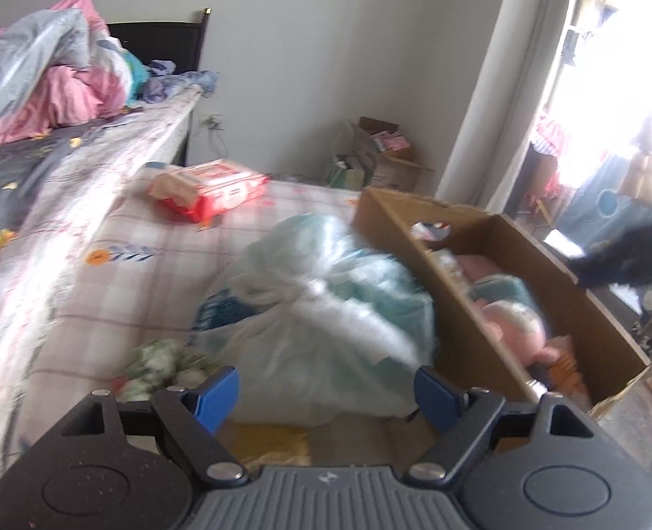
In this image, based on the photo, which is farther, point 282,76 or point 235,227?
point 282,76

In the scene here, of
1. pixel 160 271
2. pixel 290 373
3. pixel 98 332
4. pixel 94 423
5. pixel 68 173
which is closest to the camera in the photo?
pixel 94 423

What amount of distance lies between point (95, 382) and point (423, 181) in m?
1.881

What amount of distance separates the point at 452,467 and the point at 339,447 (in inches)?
9.03

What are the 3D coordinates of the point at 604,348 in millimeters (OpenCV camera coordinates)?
(381, 104, 341)

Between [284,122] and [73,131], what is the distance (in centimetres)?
137.3

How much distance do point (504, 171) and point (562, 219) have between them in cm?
104.6

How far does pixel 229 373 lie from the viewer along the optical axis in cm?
12.3

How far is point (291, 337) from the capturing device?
252 millimetres

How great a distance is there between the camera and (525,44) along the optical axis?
130.5cm

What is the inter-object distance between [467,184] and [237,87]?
140.5 centimetres

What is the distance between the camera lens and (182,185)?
0.490 metres

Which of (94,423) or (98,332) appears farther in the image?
(98,332)

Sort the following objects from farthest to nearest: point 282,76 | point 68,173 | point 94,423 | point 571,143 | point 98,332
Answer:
point 571,143 > point 282,76 > point 68,173 > point 98,332 > point 94,423

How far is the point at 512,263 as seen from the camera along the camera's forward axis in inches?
20.32

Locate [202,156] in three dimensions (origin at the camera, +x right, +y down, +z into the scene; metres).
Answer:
(-0.745, -0.665, 1.915)

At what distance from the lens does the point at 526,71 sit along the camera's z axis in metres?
1.372

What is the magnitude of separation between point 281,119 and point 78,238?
5.834 ft

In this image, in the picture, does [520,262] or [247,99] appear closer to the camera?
[520,262]

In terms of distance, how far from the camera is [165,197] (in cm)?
49.4

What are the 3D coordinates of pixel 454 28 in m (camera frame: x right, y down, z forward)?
(0.721, -1.364, 1.508)

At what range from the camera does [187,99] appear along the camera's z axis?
4.136 ft

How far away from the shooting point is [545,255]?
0.456m
